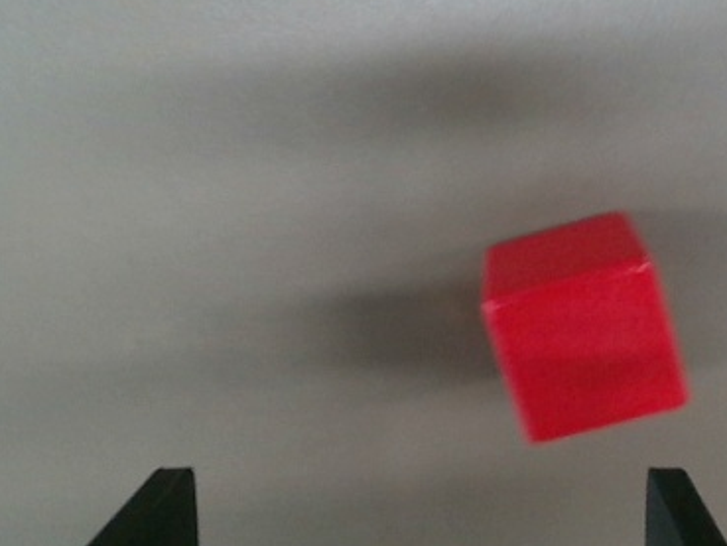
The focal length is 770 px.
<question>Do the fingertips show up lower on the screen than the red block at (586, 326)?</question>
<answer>Yes.</answer>
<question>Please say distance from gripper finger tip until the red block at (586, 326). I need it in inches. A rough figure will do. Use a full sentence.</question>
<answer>The gap from the gripper tips to the red block at (586, 326) is around 3 in.</answer>
